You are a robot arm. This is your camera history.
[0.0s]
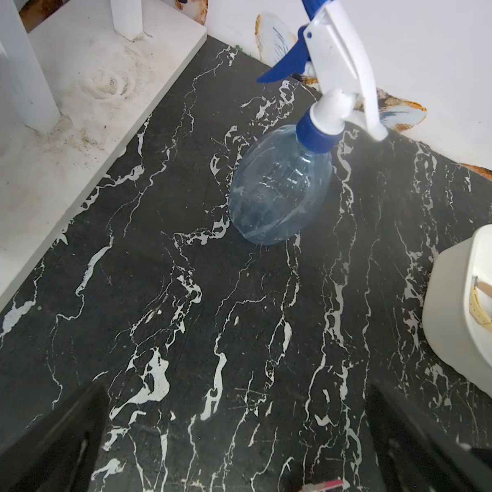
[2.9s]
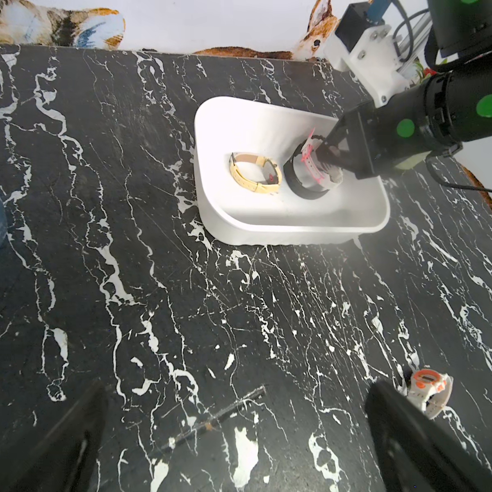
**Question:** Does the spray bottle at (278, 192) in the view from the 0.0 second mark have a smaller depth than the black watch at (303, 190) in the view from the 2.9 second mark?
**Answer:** Yes

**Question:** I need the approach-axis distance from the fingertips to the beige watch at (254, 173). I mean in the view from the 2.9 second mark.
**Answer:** 301 mm

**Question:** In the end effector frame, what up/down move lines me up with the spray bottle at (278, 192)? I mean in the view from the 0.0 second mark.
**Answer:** Up by 19 mm

